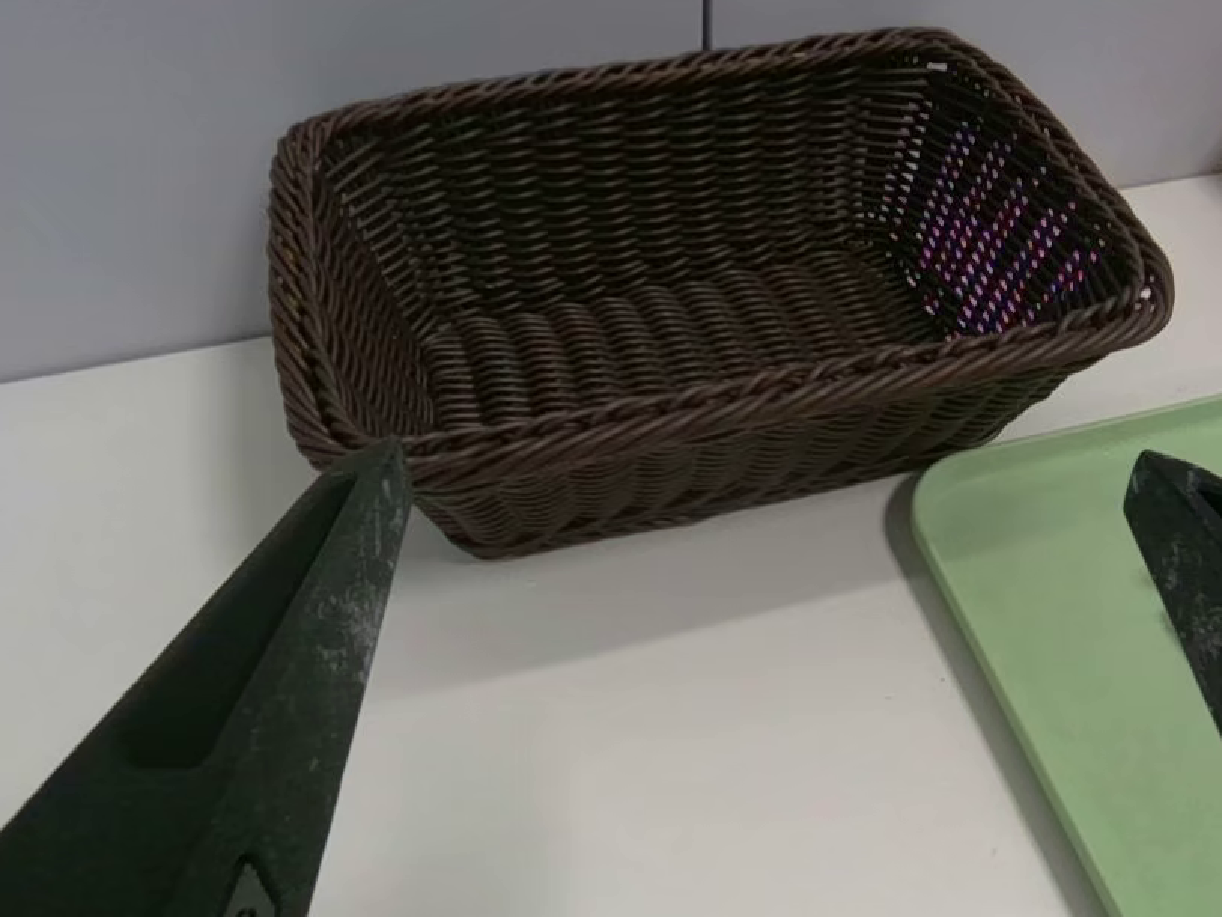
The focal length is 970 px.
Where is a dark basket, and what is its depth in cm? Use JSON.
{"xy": [696, 282], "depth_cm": 46.5}
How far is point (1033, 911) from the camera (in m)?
0.296
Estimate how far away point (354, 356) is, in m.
0.347
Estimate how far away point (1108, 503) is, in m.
0.392
